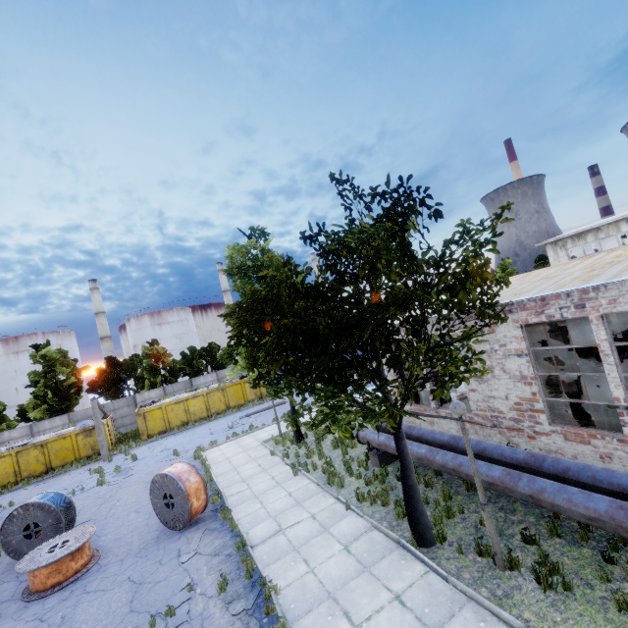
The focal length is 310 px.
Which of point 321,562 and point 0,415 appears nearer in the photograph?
point 321,562

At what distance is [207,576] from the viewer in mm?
8406

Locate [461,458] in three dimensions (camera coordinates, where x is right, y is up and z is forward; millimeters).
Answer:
(4012, -3932, 8531)

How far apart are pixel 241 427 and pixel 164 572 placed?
47.2 feet

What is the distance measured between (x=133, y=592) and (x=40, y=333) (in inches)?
2494

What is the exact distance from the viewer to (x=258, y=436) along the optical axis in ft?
65.7

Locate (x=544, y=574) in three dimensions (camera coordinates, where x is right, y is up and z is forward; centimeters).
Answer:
(421, -477, 575)

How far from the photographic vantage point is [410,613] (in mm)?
5965

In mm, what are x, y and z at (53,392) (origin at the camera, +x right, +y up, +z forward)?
(-25655, -7779, 30922)

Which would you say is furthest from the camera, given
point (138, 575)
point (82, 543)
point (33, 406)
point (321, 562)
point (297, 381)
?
point (33, 406)

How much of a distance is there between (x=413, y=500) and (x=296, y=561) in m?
3.45

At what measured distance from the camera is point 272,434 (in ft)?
60.5

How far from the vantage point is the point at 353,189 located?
6.57 meters

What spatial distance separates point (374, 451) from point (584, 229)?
2625 centimetres

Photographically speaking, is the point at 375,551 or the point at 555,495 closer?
the point at 555,495

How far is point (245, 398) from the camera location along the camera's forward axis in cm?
3158

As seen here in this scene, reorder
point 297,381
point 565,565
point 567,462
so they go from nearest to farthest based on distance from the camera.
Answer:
point 297,381, point 565,565, point 567,462

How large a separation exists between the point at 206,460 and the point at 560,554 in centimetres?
1582

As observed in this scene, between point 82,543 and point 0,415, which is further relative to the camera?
point 0,415

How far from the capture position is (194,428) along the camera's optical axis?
2722 cm

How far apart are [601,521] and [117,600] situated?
37.7ft

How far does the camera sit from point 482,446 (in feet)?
29.4

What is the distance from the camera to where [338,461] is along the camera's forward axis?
13344 mm
